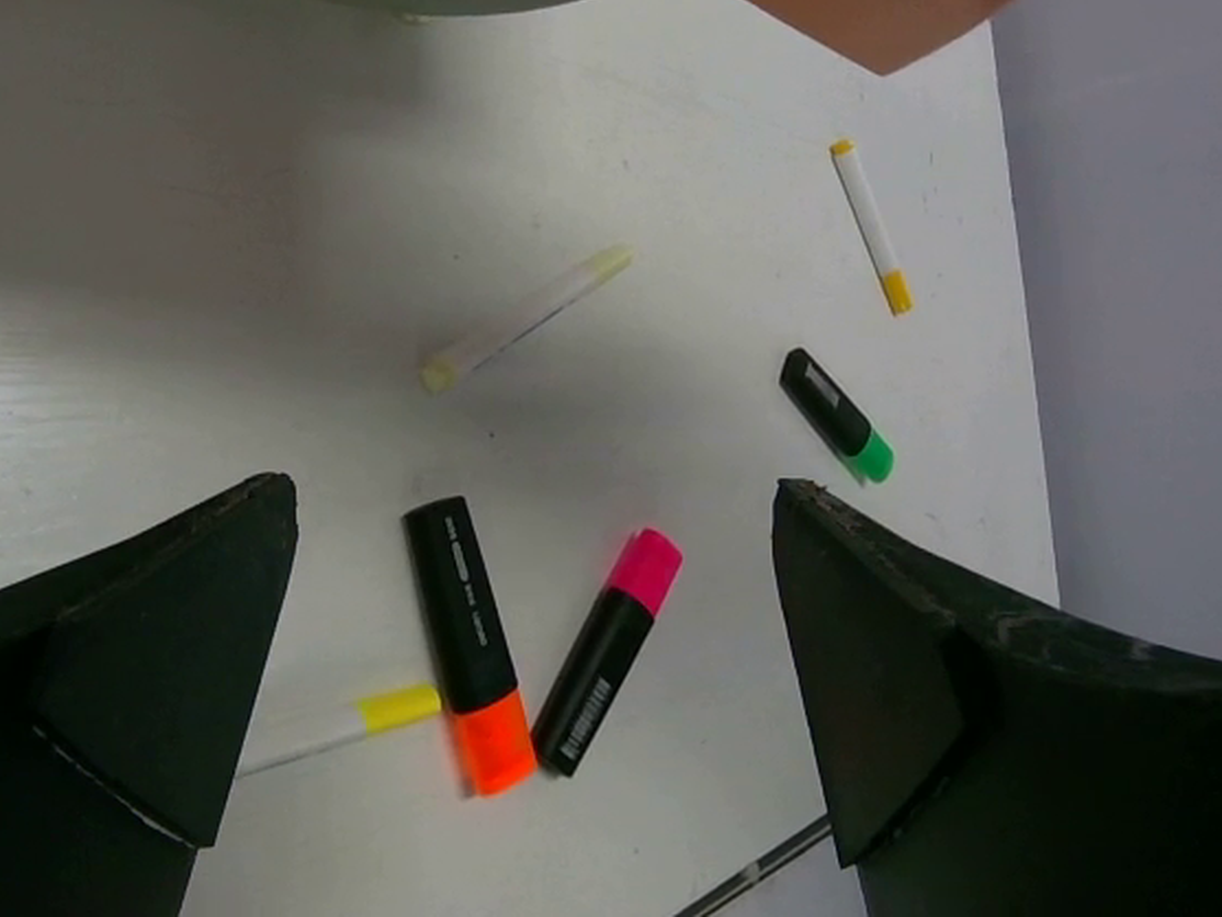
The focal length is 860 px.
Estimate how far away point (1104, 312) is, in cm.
75.4
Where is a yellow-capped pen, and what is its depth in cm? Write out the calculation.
Pixel: (847, 159)
Edges: (839, 140), (904, 313)
Apparent size = sqrt((904 - 839)**2 + (313 - 140)**2) = 185 px
Actual size ~ 12.3 cm
Depth = focal length * actual size / apparent size = 860 * 12.3 / 185 = 57.2 cm
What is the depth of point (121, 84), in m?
0.254
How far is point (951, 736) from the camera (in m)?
0.080
